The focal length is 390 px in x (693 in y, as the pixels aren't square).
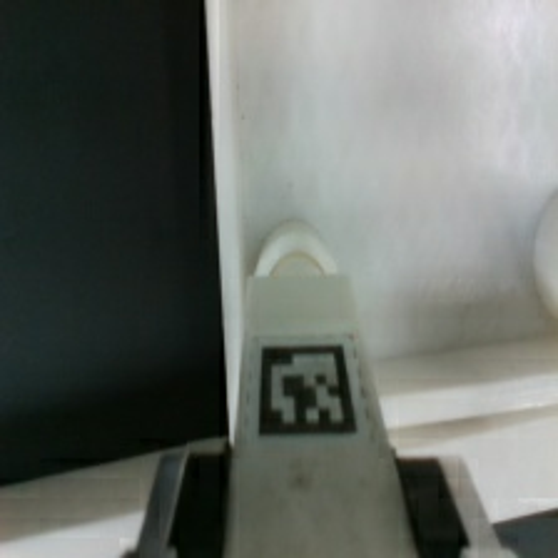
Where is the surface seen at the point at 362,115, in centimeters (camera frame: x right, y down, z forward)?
(3.1, -3.5, 15.3)

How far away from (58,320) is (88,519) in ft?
0.156

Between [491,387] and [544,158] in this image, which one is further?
[544,158]

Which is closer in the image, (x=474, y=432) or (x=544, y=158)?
(x=474, y=432)

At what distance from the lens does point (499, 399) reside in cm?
13.5

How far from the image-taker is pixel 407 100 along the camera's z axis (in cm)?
15.3

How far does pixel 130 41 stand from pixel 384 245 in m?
0.107

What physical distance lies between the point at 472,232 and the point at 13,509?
18.8 centimetres

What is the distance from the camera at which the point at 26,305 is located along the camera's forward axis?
0.510 ft

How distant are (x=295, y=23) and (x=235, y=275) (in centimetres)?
5.9

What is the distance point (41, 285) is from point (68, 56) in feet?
0.167

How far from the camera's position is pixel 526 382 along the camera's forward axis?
135 millimetres

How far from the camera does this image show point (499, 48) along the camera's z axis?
0.500 ft

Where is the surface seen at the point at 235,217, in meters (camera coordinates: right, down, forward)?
(-0.016, -0.011, 0.135)

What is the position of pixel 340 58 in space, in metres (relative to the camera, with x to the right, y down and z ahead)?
(0.022, -0.046, 0.150)

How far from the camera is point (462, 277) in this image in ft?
0.521

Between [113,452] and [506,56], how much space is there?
18.0cm

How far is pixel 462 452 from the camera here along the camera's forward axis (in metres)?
0.135

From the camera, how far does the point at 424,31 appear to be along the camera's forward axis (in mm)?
151

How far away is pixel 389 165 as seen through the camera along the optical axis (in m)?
0.155
